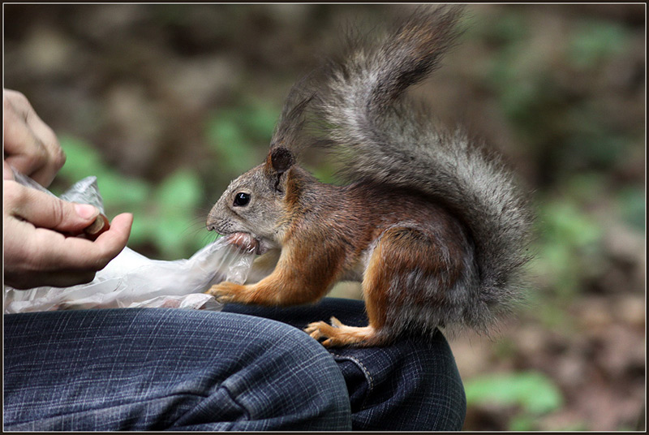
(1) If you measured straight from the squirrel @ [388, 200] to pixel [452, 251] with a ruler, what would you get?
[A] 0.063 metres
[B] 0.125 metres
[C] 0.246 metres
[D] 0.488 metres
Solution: A
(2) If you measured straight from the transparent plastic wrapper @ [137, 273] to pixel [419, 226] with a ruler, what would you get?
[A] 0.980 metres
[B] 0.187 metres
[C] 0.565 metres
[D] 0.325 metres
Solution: B
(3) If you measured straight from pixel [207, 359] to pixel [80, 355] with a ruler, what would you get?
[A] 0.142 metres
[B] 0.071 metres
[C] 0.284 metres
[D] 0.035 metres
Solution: B
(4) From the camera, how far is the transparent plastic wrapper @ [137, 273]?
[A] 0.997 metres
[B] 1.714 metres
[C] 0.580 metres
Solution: C
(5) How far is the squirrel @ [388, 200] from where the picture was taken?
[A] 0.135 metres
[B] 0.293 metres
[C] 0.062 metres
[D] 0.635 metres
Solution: D
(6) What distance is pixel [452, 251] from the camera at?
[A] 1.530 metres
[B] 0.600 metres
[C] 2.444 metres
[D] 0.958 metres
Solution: B
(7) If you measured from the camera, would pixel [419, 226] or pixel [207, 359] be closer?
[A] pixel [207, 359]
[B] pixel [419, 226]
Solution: A
